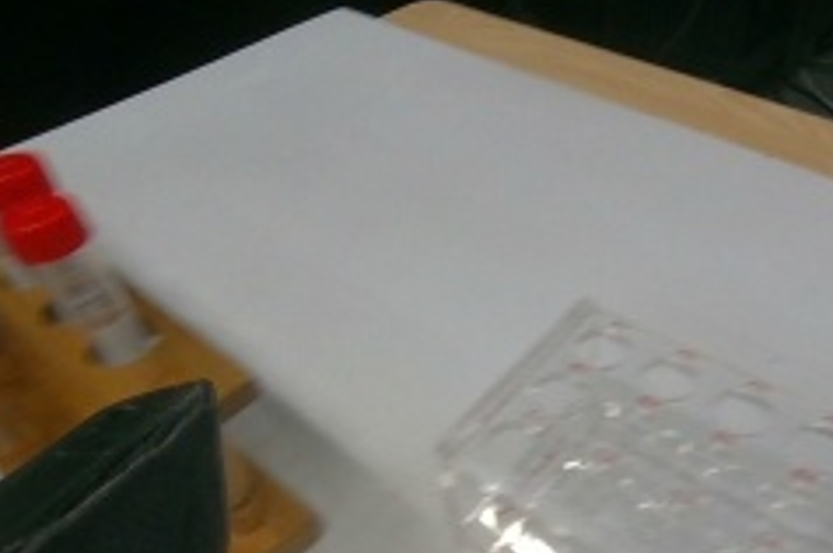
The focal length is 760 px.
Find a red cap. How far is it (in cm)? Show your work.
Location: (47, 236)
Opposite edges: (29, 201), (58, 261)
Size in pixels = √((58 − 29)² + (261 − 201)²) = 67 px
Physical size ≈ 1.8 cm
Distance from the camera = focal length × physical size / size in pixels = 760 × 1.8 / 67 = 20.4 cm
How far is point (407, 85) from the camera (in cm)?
53.3
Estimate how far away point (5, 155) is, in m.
0.223
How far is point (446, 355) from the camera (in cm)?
34.4
